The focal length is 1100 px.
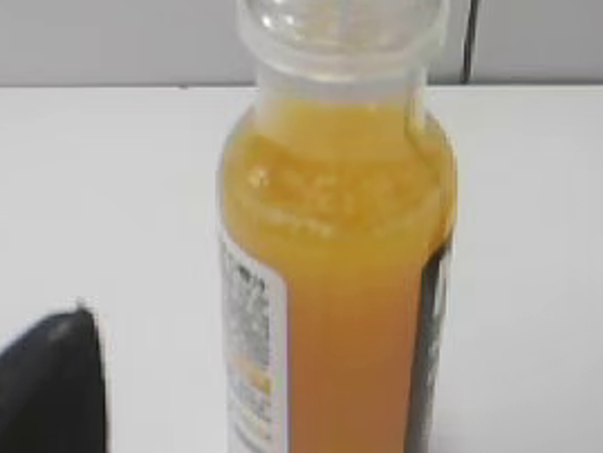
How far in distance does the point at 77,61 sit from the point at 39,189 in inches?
3.04

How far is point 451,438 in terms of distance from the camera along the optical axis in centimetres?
35.2

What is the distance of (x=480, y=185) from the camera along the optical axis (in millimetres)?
440

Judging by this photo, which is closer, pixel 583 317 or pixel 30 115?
pixel 583 317

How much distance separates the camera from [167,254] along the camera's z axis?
41.6 centimetres

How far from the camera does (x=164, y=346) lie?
1.262ft

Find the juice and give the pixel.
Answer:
(341, 317)

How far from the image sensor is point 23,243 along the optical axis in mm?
423

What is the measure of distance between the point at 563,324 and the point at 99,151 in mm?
202

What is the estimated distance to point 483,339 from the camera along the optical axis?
381 mm

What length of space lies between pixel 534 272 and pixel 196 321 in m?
0.124

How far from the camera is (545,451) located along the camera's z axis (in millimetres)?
348

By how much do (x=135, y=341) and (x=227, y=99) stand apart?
0.140 m

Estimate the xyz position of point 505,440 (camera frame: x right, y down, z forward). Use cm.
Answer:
(6.4, 6.7, 35.1)

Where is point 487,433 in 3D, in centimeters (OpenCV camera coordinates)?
(5.9, 6.5, 35.4)

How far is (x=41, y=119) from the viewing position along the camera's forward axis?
1.570 feet
